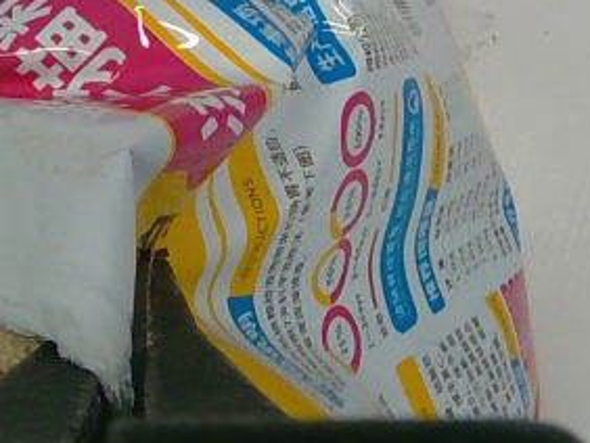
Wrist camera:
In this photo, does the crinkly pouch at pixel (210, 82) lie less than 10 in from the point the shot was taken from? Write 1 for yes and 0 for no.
1
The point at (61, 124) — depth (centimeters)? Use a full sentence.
Looking through the camera, the point at (61, 124) is about 12.1 cm away.
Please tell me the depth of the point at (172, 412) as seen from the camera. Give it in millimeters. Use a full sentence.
The point at (172, 412) has a depth from the camera of 81 mm.
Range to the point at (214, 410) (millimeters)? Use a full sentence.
In camera coordinates, the point at (214, 410) has a depth of 82 mm.
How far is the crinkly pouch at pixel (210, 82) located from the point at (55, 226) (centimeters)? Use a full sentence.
The estimated distance from the point at (55, 226) to the crinkly pouch at pixel (210, 82) is 5.1 cm.
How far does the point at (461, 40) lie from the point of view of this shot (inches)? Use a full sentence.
The distance from the camera to the point at (461, 40) is 16.5 in.
